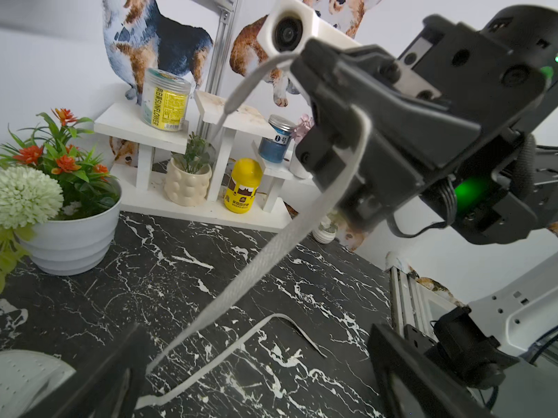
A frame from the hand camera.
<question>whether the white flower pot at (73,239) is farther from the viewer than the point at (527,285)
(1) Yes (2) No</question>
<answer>2</answer>
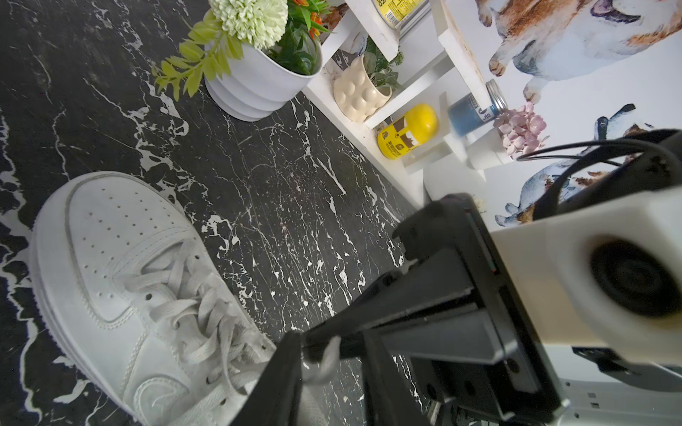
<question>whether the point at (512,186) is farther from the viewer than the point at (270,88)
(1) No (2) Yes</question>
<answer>2</answer>
